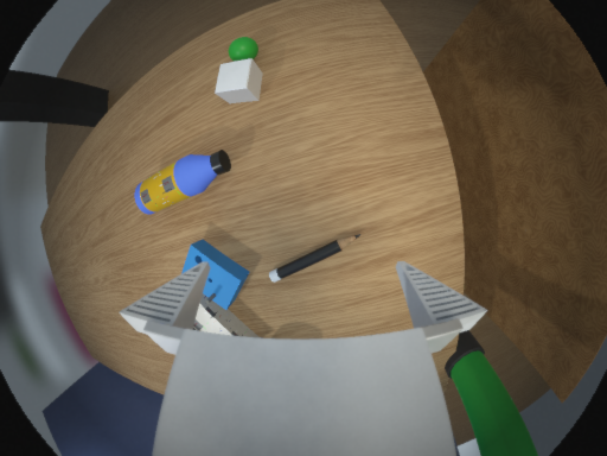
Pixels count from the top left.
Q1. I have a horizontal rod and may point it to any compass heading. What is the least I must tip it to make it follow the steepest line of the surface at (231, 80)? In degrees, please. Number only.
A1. 0

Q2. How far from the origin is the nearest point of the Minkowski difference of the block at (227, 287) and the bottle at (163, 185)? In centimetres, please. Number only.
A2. 6.3

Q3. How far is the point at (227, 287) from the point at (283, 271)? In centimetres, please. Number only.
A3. 8.5

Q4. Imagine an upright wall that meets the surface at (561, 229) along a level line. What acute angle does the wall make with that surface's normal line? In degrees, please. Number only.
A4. 90

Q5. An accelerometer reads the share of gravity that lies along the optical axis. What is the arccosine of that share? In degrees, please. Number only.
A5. 14

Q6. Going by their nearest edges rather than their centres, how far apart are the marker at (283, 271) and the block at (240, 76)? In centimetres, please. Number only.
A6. 21.3

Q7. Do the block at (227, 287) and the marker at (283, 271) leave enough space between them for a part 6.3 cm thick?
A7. no

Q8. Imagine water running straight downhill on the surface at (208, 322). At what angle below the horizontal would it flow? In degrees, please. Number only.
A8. 1

